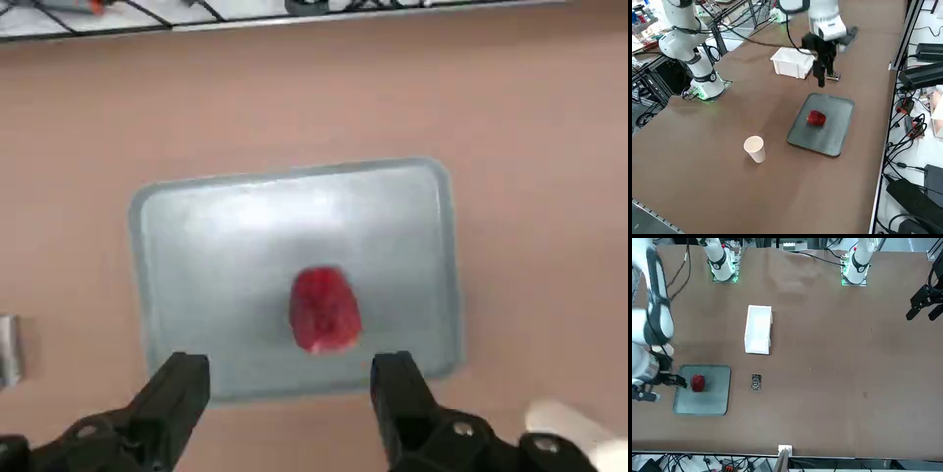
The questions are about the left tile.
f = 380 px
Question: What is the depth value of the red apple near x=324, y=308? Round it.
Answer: Around 36 cm

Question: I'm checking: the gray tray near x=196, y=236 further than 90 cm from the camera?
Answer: No

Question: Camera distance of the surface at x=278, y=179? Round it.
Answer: Around 41 cm

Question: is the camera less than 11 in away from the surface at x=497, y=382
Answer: No

